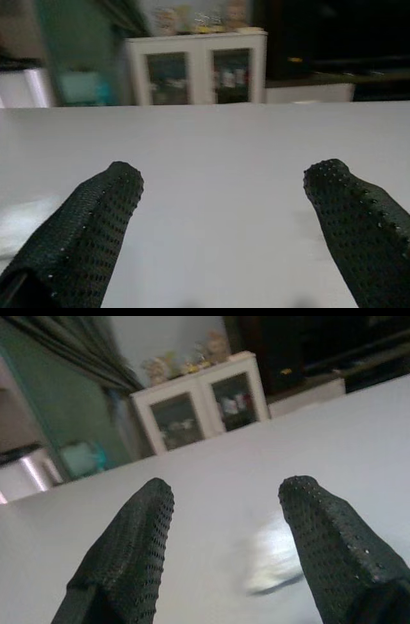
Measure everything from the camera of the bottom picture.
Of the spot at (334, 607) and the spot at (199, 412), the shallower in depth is the spot at (334, 607).
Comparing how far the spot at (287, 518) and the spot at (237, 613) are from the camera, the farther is the spot at (237, 613).
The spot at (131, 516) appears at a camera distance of 2.9 inches.
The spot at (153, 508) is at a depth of 3.2 inches.
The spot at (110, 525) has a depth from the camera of 2.8 inches.
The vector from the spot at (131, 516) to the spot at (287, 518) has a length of 2.3 inches.
